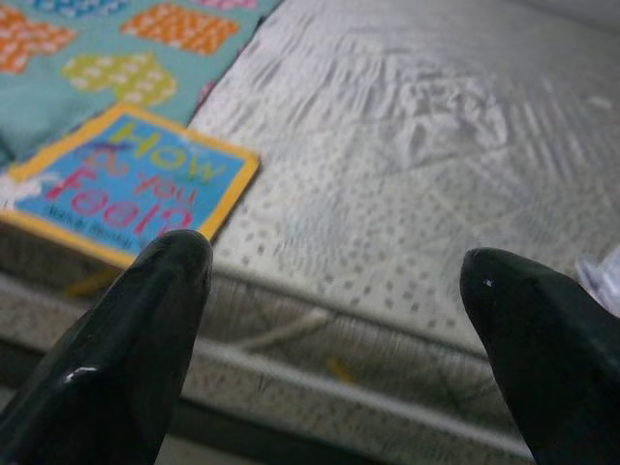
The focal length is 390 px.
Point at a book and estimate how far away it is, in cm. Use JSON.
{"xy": [134, 176], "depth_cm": 34.0}
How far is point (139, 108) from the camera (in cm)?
42.4
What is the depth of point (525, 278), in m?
0.076
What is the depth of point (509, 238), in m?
0.412
